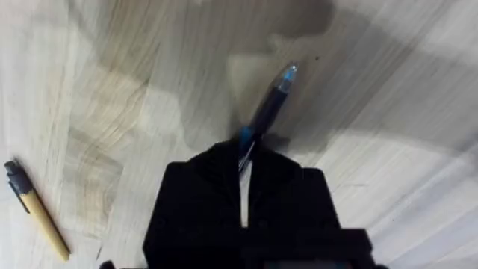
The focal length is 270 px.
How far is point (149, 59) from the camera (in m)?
0.17
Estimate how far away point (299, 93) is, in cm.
17.6
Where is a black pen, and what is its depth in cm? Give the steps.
Position in the image: (269, 104)
Endpoints: (256, 111), (273, 122)
Size in the image = √((273 − 256)² + (122 − 111)²) = 20 px
Actual size ≈ 1.4 cm
Distance from the camera = focal length × actual size ÷ size in the image = 270 × 1.4 ÷ 20 = 18.9 cm
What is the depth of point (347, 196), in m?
0.23
